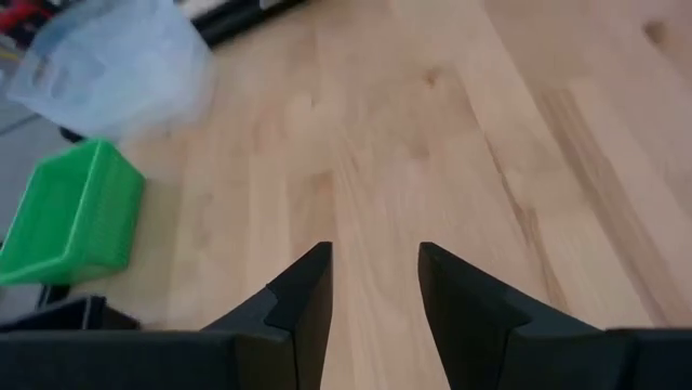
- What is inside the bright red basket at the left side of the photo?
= The basket is green, not red, and looks empty.
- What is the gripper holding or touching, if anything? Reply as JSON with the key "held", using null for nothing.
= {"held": null}
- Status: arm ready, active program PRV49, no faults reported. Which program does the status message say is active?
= PRV49
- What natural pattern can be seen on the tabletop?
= Wood grain with a few knots
- Of the spot at pixel (304, 320) and the spot at pixel (68, 282), which sits deeper in the scene?
= spot at pixel (68, 282)
